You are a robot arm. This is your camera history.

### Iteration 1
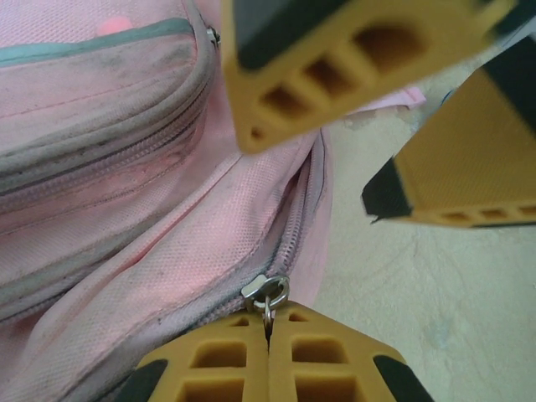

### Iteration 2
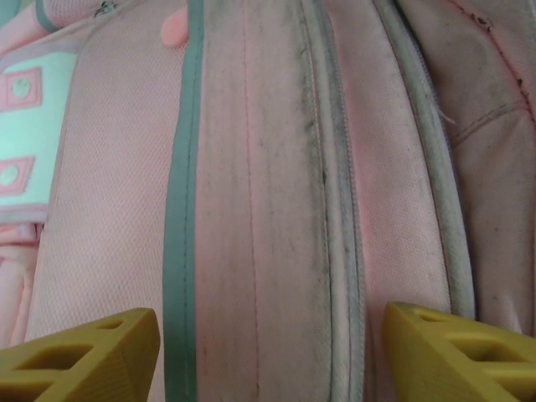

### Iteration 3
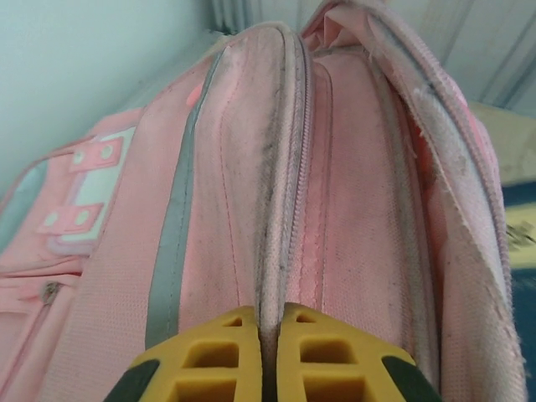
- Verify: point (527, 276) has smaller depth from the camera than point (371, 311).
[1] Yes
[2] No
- 2
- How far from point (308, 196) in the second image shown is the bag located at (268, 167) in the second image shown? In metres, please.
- 0.017m
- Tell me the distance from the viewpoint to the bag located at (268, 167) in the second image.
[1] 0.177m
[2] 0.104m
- 2
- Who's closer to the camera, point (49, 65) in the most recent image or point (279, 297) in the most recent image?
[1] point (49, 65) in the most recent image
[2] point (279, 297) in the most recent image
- 2
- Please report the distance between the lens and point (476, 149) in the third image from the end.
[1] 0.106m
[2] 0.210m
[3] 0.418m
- 1
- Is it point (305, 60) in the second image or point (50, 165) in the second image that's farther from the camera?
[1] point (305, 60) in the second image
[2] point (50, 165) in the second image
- 2
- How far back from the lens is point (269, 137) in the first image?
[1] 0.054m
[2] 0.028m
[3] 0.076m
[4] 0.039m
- 3
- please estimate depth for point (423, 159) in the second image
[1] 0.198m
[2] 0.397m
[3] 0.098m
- 3
